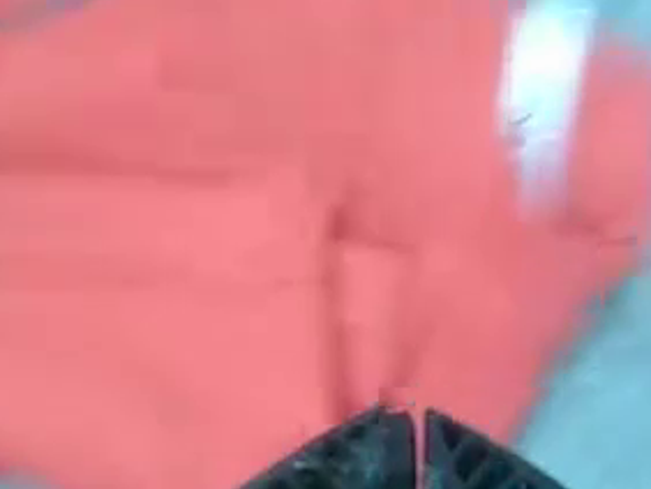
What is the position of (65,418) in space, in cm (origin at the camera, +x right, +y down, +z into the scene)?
(-5.1, 3.5, 21.8)

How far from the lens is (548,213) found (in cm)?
23.1

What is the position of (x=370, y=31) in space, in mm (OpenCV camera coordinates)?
(10, -45, 222)

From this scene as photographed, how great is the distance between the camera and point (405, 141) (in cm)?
22.5

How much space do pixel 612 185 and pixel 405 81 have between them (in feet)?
0.173

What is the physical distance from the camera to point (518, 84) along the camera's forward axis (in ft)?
0.746

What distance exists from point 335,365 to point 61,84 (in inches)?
3.03

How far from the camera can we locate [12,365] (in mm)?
218

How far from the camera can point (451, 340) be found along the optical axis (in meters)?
0.230

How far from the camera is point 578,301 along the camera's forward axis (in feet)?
0.766

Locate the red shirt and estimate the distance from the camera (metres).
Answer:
(192,245), 0.222 metres

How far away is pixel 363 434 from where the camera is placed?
0.422 feet

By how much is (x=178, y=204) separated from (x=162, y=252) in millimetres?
10

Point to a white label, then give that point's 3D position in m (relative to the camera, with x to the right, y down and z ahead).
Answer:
(548, 95), at (0.049, -0.033, 0.228)

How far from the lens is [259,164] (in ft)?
0.730

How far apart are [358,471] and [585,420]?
0.130 meters
